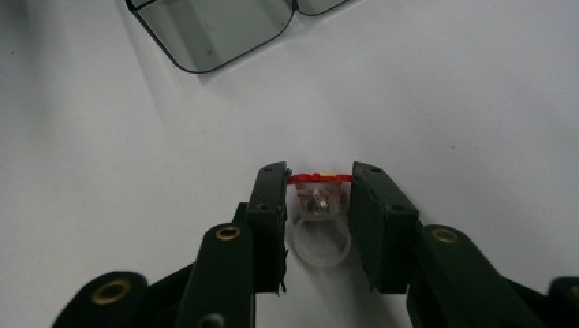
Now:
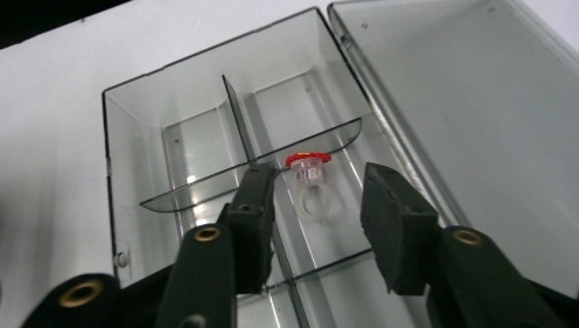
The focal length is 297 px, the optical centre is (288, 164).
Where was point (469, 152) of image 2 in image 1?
out of view
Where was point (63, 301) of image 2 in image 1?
on the gripper
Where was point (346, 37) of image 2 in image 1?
out of view
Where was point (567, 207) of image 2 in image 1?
out of view
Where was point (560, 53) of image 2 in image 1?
out of view
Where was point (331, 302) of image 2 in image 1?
out of view
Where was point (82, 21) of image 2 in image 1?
out of view
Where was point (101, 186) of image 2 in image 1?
out of view
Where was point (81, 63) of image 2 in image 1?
out of view
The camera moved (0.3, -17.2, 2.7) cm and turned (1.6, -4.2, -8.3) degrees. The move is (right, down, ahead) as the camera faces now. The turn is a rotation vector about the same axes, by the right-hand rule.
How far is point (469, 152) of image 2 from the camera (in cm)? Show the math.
In image 1: out of view, so can't triangulate
Depth ≈ 15.5 cm
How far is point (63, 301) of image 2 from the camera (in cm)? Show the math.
In image 1: it moves with the camera, so can't triangulate
Depth ≈ 5.6 cm
